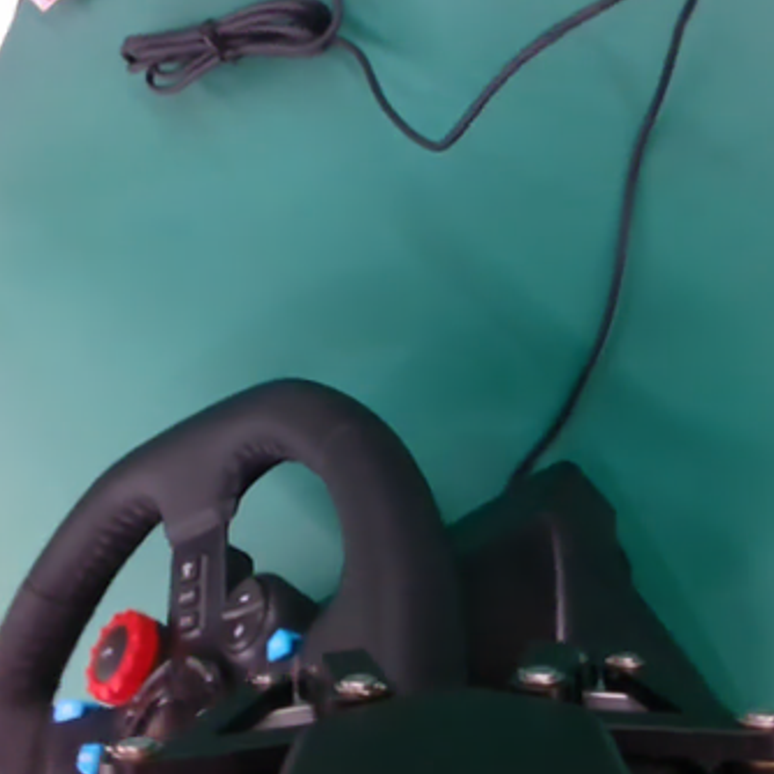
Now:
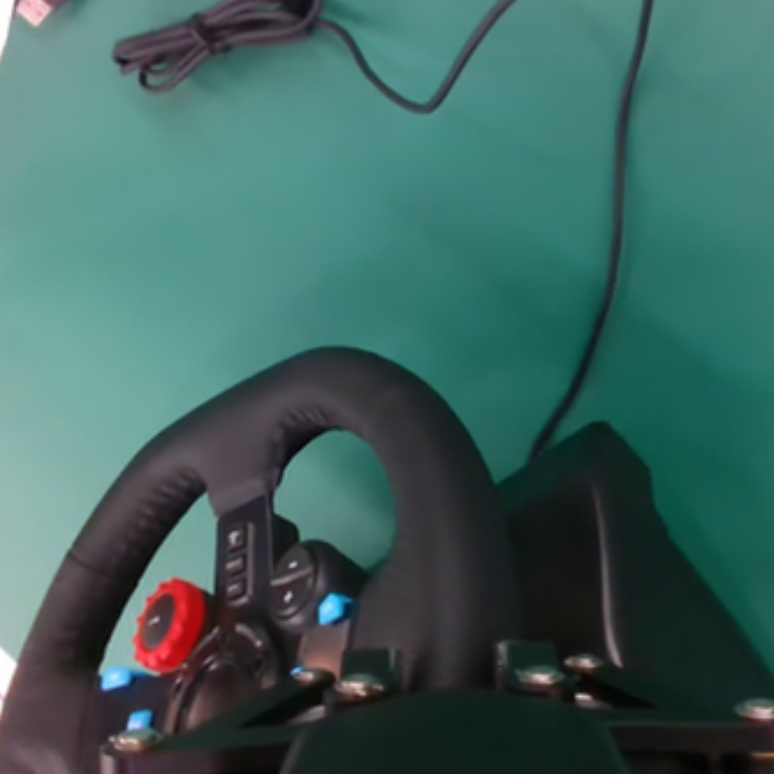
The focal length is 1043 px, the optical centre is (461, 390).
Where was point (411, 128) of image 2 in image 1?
[419, 159]
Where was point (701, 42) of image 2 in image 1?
[724, 102]
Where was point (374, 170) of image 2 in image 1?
[379, 194]
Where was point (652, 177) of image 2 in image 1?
[662, 232]
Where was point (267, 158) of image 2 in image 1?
[271, 171]
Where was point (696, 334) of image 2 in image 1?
[692, 395]
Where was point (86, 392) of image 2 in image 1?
[69, 386]
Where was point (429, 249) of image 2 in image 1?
[429, 280]
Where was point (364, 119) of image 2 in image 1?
[374, 142]
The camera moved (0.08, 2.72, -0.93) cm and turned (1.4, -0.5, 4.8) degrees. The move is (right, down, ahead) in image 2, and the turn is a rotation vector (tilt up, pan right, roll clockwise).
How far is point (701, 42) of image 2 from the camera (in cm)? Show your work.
Match in image 1: (724, 102)
Lens distortion: small
With the camera's turn undone = (724, 102) rotated by (-1.4, 0.5, -4.8) degrees = (708, 107)
Disparity in y = 107 - 42 = 65 px
Pixels from centre = 107 - 390 = -283 px
Depth = (focal length * move down - pixels from centre * move ahead) / disparity = (1043 * 2.72 - (-283) * (-0.93)) / 65 = (2836.96 - 263.19) / 65 = 2573.77 / 65 = 39.6 cm
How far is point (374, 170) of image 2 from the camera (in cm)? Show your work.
Match in image 1: (379, 194)
Lens distortion: small
With the camera's turn undone = (379, 194) rotated by (-1.4, 0.5, -4.8) degrees = (374, 227)
Disparity in y = 227 - 170 = 57 px
Pixels from centre = 227 - 390 = -163 px
Depth = (focal length * move down - pixels from centre * move ahead) / disparity = (1043 * 2.72 - (-163) * (-0.93)) / 57 = (2836.96 - 151.59) / 57 = 2685.37 / 57 = 47.1 cm
